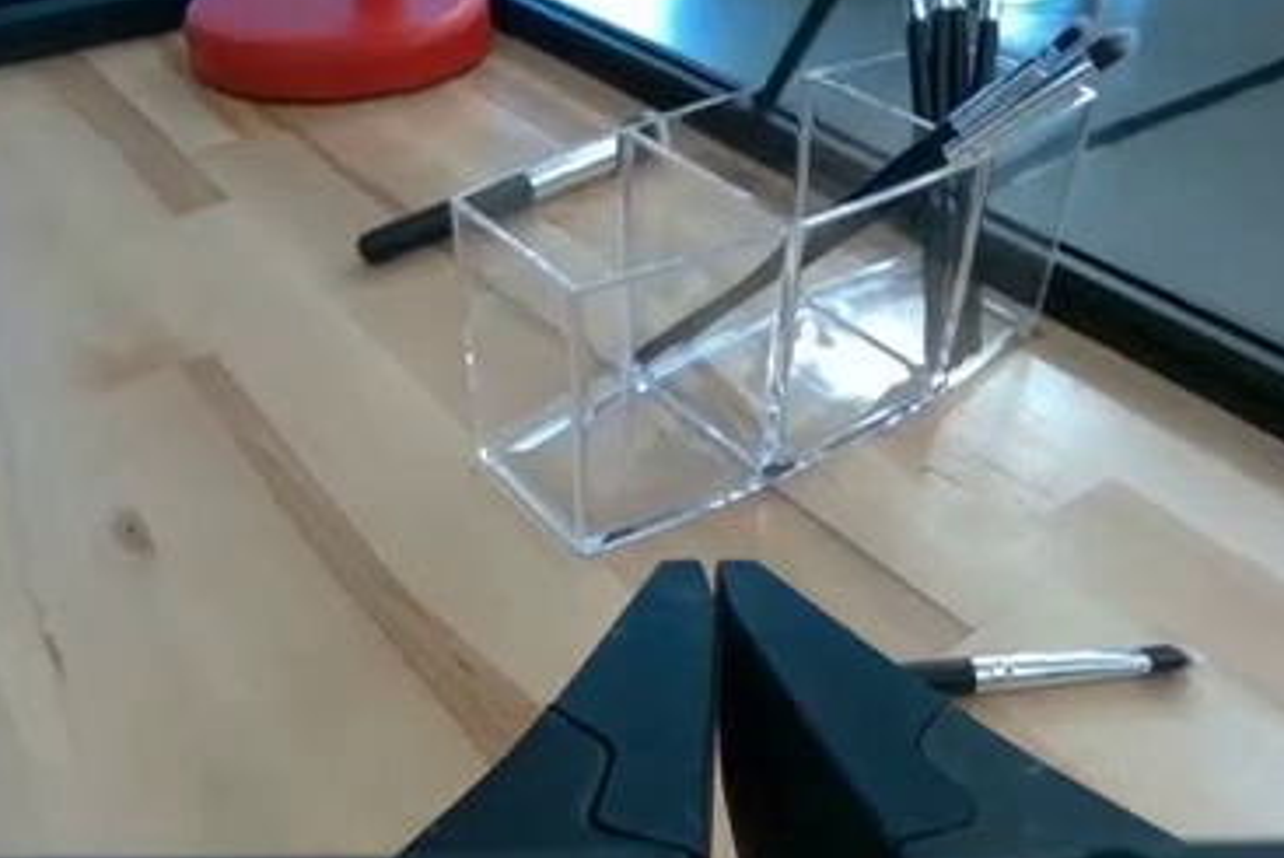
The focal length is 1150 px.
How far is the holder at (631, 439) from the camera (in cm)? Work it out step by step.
True size ≈ 19.7 cm
Edge pixels: (472, 399), (1080, 148)
Apparent size = sqrt((1080 - 472)^2 + (399 - 148)^2) = 658 px
Distance = focal length * true size / apparent size = 1150 * 19.7 / 658 = 34.4 cm
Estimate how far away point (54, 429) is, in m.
0.329
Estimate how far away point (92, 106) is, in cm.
51.3
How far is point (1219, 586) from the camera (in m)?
0.280
